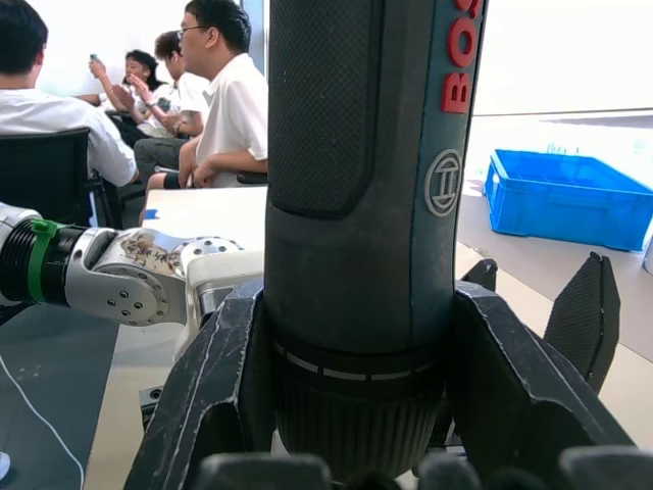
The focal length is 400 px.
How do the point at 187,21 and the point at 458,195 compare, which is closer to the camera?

point at 458,195

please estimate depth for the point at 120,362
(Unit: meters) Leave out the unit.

0.285

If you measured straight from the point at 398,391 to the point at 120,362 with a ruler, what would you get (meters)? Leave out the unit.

0.274

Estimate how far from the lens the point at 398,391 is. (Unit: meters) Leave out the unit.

0.073

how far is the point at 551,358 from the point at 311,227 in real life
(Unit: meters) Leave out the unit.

0.043

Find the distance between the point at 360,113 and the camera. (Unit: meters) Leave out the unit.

0.060

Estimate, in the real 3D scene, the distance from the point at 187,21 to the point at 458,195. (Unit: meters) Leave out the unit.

1.332

